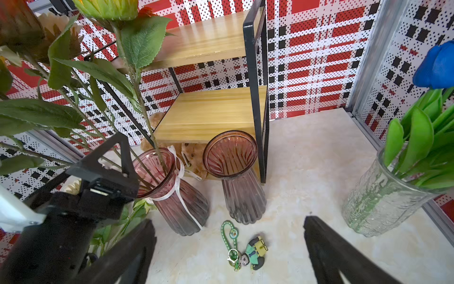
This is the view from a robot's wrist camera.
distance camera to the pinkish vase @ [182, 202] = 32.4 centimeters
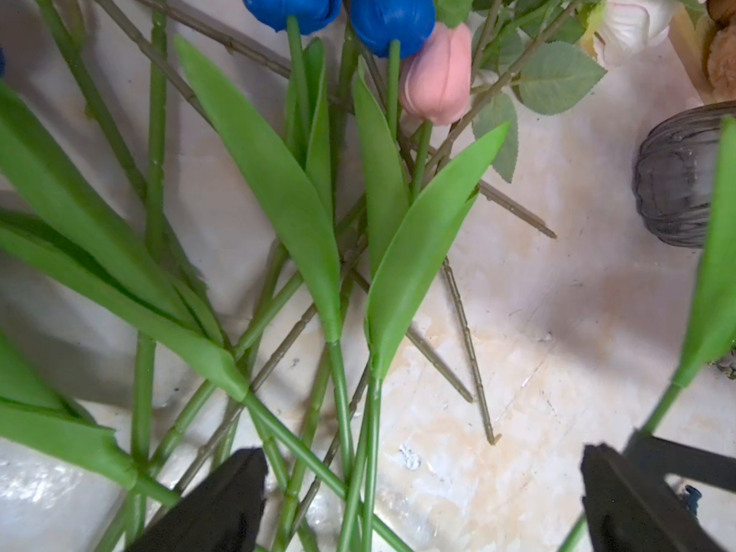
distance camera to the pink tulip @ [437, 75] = 16.6 centimeters
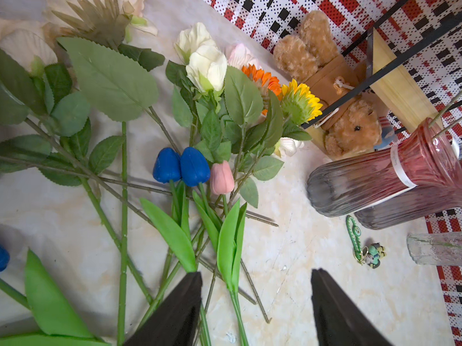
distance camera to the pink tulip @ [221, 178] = 26.0 centimeters
